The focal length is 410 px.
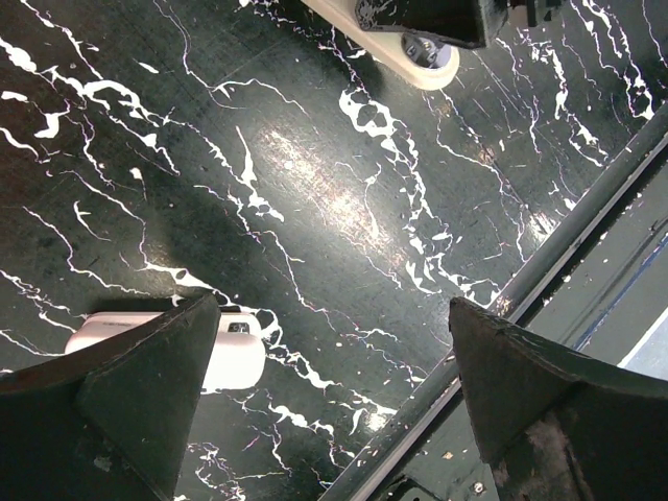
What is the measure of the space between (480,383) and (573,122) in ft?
0.95

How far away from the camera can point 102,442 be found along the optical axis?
0.256 ft

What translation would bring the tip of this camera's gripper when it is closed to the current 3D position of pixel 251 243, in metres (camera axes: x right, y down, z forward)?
(-0.053, -0.026, 0.116)

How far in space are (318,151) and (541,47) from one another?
0.617 feet

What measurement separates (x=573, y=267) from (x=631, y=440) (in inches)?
13.32

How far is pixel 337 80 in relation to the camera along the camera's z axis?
0.853 ft

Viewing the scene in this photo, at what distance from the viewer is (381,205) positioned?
0.941ft

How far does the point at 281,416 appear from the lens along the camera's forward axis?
29.8 cm

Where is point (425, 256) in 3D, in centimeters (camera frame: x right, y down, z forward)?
(6.7, 0.1, 30.6)

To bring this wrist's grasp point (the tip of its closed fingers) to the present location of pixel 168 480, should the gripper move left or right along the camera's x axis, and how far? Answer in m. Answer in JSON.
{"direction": "left", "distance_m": 0.043}

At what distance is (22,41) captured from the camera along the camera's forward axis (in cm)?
20.9

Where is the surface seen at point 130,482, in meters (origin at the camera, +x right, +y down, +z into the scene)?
(-0.045, 0.051, 0.089)

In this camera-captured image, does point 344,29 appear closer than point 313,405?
Yes

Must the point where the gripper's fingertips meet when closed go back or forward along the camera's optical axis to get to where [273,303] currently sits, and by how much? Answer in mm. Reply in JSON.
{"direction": "forward", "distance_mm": 129}

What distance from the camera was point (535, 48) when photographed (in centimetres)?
29.8

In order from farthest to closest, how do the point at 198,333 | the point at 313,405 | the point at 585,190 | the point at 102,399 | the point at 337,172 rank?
1. the point at 585,190
2. the point at 313,405
3. the point at 337,172
4. the point at 198,333
5. the point at 102,399

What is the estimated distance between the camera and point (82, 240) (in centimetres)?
23.6

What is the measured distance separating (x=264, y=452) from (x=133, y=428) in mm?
237

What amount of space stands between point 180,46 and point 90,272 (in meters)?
0.14

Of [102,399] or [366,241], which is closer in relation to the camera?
[102,399]

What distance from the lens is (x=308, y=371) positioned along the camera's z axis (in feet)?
0.97

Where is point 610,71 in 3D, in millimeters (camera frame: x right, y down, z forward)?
(220, -146, 322)

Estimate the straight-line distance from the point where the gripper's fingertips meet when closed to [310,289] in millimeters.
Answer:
136

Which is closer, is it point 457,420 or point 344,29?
point 344,29

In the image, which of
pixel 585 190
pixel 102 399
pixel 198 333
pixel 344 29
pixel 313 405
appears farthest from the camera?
pixel 585 190

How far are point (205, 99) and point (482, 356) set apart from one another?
21.0cm

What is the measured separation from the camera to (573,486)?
0.242 ft
